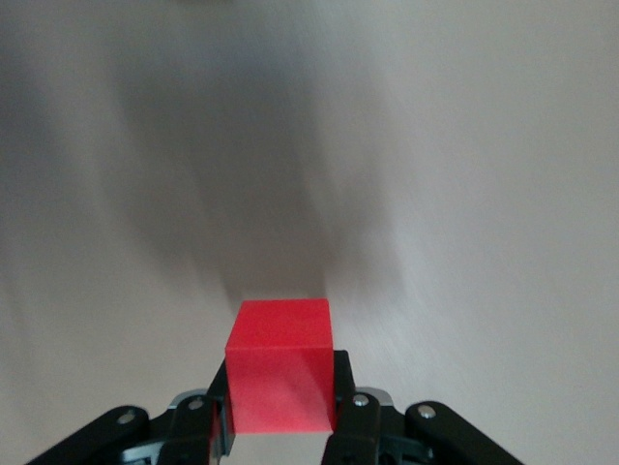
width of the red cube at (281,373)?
3.5 centimetres
